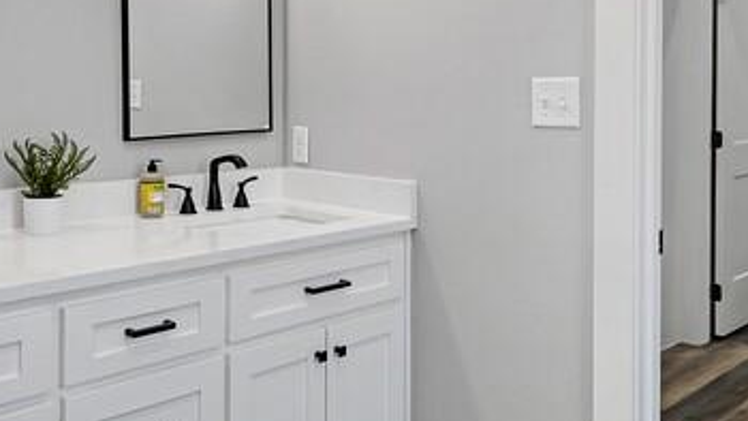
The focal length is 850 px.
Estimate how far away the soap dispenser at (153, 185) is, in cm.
238.7
